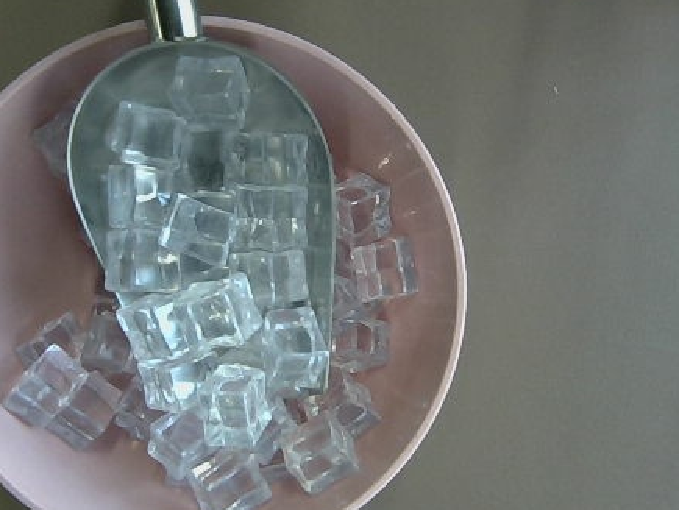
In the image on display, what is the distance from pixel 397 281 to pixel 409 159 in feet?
0.186

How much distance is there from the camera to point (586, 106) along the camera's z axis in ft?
1.185

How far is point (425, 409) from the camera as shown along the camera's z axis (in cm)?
26.8

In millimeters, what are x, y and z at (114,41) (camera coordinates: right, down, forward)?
(-80, -76, 256)

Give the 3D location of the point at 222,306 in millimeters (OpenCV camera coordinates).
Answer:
(-43, 19, 263)

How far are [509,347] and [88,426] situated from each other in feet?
0.661

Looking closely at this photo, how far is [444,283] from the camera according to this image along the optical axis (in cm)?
27.5

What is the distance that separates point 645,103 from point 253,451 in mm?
250

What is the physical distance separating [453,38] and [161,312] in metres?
0.199

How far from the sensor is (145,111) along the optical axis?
262mm

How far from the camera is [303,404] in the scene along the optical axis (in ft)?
0.957

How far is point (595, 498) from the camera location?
363 mm

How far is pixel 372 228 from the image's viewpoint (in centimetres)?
30.7

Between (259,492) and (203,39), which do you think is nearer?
(203,39)

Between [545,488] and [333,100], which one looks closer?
[333,100]

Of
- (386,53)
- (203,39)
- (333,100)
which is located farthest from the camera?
(386,53)

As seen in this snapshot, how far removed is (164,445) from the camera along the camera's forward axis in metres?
0.282

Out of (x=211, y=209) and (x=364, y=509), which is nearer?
(x=211, y=209)

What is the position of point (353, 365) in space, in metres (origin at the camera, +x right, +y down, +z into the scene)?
(0.006, 0.048, 0.310)

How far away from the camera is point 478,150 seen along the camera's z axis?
0.359 m

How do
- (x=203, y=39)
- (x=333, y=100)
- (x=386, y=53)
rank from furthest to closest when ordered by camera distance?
(x=386, y=53), (x=333, y=100), (x=203, y=39)

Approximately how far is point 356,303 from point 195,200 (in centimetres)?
8.7

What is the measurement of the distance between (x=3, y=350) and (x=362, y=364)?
0.151 m
